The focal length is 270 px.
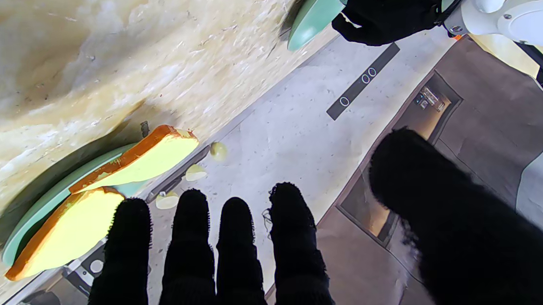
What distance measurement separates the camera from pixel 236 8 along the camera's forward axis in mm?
220

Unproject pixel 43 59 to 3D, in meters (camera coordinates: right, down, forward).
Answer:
(-0.106, -0.044, 0.117)

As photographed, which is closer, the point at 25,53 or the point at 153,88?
the point at 25,53

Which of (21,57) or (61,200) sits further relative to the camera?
(61,200)

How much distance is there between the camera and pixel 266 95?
70.5 cm

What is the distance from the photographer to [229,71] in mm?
328

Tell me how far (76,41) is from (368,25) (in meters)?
0.413

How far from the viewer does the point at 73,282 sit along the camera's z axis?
41.7cm

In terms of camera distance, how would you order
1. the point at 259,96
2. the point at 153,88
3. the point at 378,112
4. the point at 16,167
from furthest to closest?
the point at 378,112
the point at 259,96
the point at 153,88
the point at 16,167

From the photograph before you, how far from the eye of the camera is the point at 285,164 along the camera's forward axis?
2.198 feet

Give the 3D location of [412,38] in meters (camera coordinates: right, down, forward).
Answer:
(0.490, -0.399, 0.971)

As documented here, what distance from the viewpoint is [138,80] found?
191 millimetres

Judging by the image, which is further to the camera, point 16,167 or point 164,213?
point 164,213

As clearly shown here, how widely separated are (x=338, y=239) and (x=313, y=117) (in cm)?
31.9

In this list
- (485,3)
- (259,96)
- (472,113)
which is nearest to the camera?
(485,3)

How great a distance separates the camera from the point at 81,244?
30.6 cm

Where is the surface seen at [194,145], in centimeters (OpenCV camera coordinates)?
(-9.1, -0.8, 31.0)

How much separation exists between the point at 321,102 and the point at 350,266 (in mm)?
427

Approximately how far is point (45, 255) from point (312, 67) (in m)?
0.730

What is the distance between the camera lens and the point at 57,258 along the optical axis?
27.2cm

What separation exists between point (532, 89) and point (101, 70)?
130.9 cm

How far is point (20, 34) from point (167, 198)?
45.6 cm

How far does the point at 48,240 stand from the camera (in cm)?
23.8
